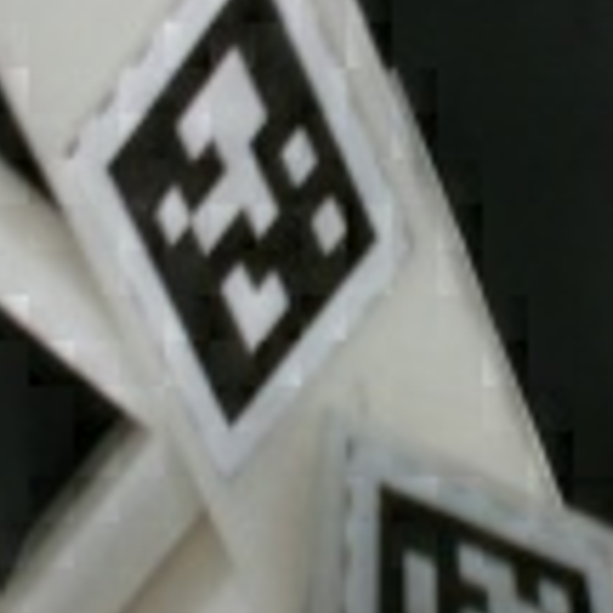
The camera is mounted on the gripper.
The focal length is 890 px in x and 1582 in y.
Depth reading at point (530, 309)?
0.195 m
From this vantage point, how far off is point (297, 31)?
0.094 m
What's the 3D distance point (14, 400) to point (439, 292)?
0.124 m
